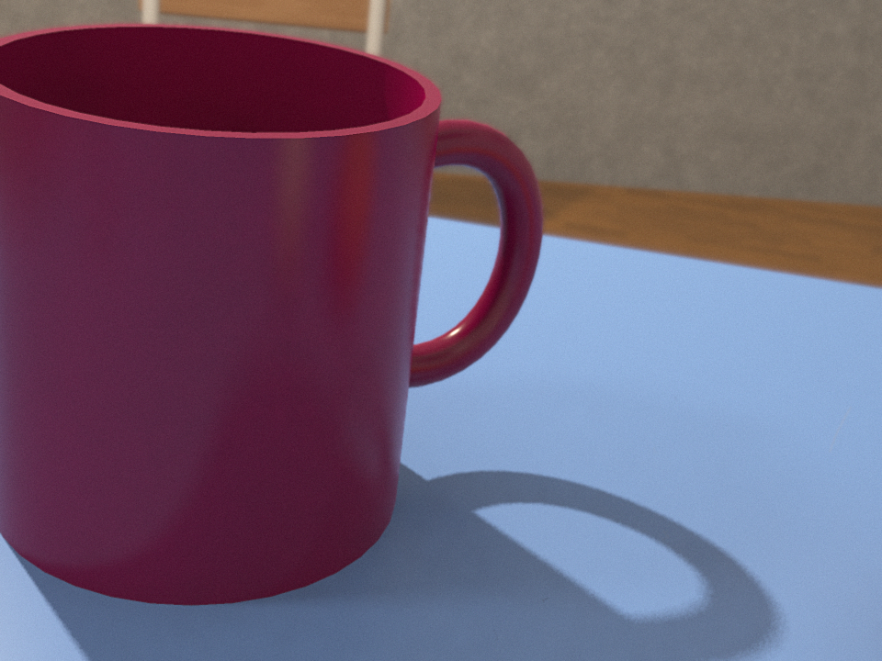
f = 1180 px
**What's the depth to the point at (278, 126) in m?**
Measured from the camera, the point at (278, 126) is 0.263 m away.

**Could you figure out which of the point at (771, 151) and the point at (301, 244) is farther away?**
When the point at (771, 151) and the point at (301, 244) are compared by camera distance, the farther is the point at (771, 151).

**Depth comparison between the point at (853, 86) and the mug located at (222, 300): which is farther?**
Of the point at (853, 86) and the mug located at (222, 300), the one sitting further away is the point at (853, 86).

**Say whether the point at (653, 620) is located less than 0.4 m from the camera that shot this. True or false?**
True

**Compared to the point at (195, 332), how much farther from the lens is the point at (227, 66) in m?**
The additional distance from the camera to the point at (227, 66), beyond the point at (195, 332), is 0.063 m.

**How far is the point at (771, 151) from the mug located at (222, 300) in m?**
The straight-line distance between the point at (771, 151) and the mug located at (222, 300) is 3.373 m.

